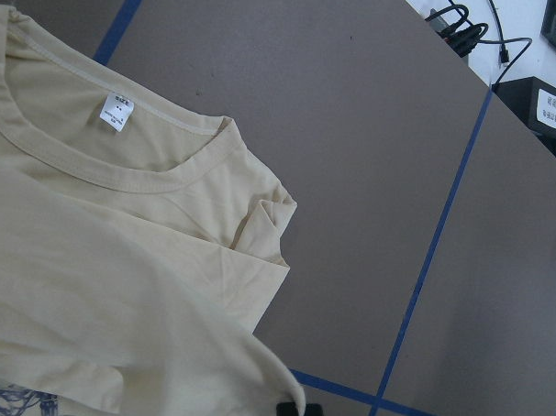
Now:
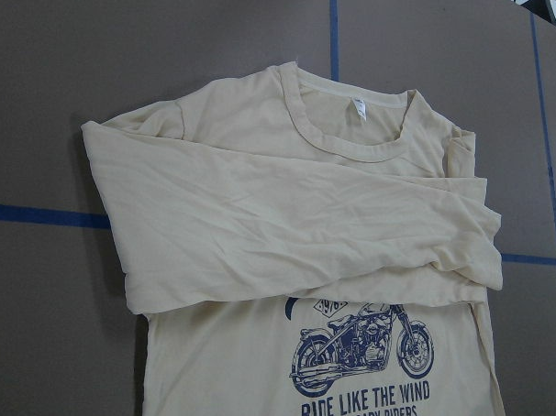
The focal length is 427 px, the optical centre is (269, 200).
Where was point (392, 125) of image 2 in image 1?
[172, 152]
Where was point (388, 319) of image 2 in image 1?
[20, 402]
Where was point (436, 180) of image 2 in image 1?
[206, 244]
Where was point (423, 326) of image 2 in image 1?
out of view
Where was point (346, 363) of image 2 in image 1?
out of view
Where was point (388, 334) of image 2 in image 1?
out of view
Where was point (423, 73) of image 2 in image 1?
[268, 104]
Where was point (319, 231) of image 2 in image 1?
out of view
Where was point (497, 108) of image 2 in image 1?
[372, 187]
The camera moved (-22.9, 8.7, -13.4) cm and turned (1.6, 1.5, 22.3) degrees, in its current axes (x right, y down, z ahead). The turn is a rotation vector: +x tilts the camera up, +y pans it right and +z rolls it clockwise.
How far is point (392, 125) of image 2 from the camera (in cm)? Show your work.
Match in image 1: (172, 152)
Lens distortion: small
With the camera's turn undone = (172, 152) rotated by (-1.6, -1.5, -22.3) degrees = (152, 206)
Parallax in x = 152 - 392 = -240 px
Pixels from centre = 152 - 269 = -117 px
Depth = (focal length * move right - pixels from centre * move ahead) / parallax = (427 * (-22.9) - (-117) * (-13.4)) / (-240) = (-9778.3 - 1567.8) / (-240) = -11346.1 / (-240) = 47.3 cm
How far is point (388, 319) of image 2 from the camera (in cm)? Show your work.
Match in image 1: (20, 402)
Lens distortion: small
With the camera's turn undone = (20, 402) rotated by (-1.6, -1.5, -22.3) degrees = (102, 504)
Parallax in x = 102 - 388 = -286 px
Pixels from centre = 102 - 269 = -167 px
Depth = (focal length * move right - pixels from centre * move ahead) / parallax = (427 * (-22.9) - (-167) * (-13.4)) / (-286) = (-9778.3 - 2237.8) / (-286) = -12016.1 / (-286) = 42.0 cm
